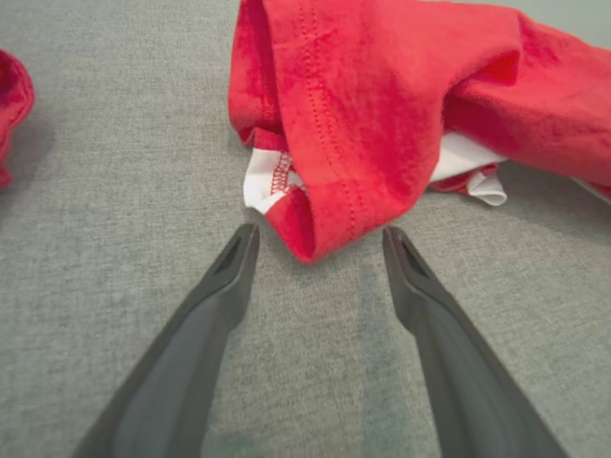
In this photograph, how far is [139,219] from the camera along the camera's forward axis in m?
0.107

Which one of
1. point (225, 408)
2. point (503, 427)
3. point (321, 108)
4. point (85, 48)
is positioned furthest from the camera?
point (85, 48)

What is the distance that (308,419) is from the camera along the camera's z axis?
3.49 inches

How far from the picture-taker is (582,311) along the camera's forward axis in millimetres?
121

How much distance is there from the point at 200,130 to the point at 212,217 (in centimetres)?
4.5

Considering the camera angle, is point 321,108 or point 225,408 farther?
point 321,108

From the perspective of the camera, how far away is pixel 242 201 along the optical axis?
0.386 feet

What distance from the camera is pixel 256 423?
8.6cm

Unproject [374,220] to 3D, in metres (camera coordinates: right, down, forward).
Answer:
(0.022, -0.003, 0.097)

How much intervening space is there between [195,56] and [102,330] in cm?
14.0

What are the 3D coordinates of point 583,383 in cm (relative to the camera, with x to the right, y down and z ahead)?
(10.1, 5.7, 10.8)

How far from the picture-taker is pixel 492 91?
109mm

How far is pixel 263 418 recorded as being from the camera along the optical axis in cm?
8.7

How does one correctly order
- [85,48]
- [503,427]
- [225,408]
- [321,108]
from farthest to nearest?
[85,48], [321,108], [225,408], [503,427]

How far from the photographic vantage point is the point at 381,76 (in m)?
0.099

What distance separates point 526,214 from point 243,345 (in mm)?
135

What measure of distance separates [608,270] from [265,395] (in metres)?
0.157

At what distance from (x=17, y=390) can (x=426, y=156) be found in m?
0.133

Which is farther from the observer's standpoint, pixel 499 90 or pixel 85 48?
pixel 85 48

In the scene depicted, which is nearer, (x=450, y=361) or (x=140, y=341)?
(x=450, y=361)

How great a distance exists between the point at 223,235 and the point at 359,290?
51 mm

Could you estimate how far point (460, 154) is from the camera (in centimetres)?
12.0

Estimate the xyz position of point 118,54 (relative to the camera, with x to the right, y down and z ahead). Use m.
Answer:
(-0.094, -0.088, 0.151)
